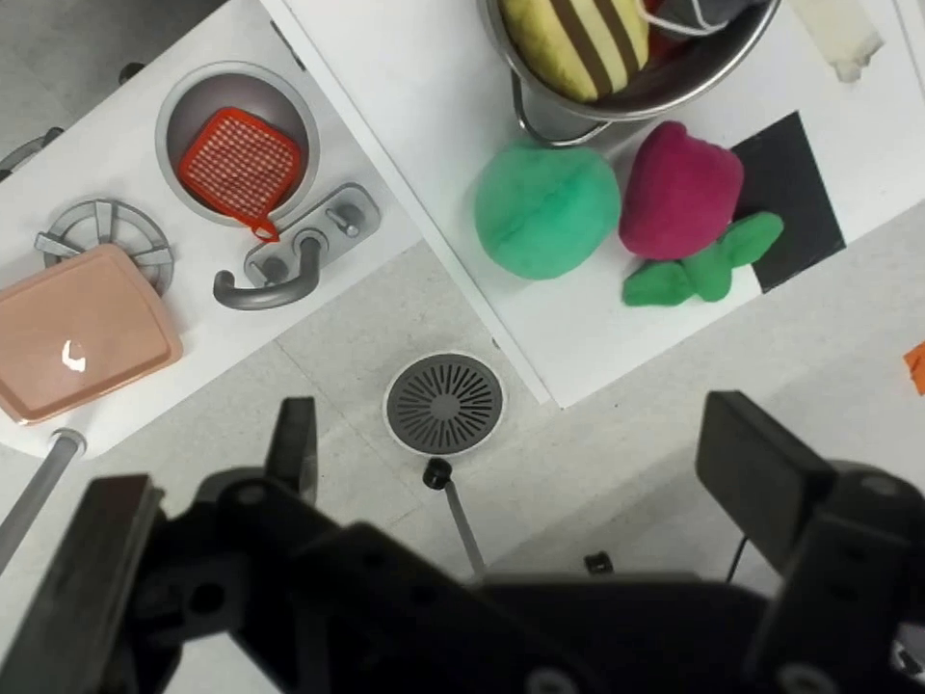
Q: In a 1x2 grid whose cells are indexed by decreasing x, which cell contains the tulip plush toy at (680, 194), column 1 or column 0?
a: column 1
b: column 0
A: b
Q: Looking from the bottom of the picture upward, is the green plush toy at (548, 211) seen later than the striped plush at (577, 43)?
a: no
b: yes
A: a
